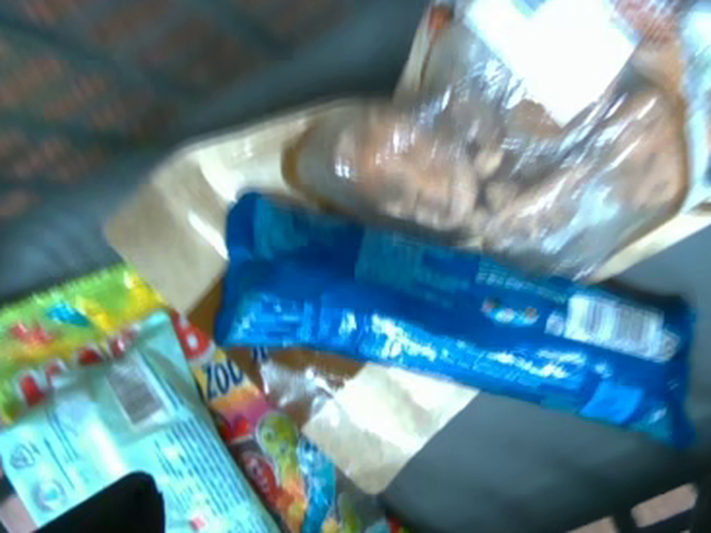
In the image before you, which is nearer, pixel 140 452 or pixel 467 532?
pixel 140 452

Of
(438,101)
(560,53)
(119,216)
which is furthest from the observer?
(119,216)

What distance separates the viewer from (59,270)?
0.964 ft

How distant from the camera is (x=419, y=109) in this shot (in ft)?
0.75

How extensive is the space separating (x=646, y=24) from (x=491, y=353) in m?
0.12

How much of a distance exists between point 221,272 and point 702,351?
204 mm

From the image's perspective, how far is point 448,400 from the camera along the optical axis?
26.8cm

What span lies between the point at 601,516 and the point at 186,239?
0.21 meters

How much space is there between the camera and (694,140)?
209mm

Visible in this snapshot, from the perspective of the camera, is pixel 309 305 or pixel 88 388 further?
pixel 88 388

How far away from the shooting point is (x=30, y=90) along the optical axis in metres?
0.19

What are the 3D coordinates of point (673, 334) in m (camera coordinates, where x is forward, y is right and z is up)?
(0.234, 0.124, -0.027)

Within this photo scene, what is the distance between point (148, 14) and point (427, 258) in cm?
12.0

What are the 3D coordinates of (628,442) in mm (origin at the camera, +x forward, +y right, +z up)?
(268, 122, -79)

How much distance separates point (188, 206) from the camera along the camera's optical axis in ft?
0.85

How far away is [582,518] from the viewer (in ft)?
0.87

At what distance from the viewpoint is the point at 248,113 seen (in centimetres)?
26.5

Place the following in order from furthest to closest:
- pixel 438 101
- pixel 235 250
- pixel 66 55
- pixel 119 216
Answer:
pixel 119 216
pixel 235 250
pixel 438 101
pixel 66 55

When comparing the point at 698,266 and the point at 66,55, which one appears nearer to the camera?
the point at 66,55

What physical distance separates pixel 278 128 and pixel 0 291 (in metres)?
0.15

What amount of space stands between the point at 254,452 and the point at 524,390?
11.6 cm

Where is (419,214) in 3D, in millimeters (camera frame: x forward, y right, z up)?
(235, 24, 19)

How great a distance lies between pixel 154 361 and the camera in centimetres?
26.7
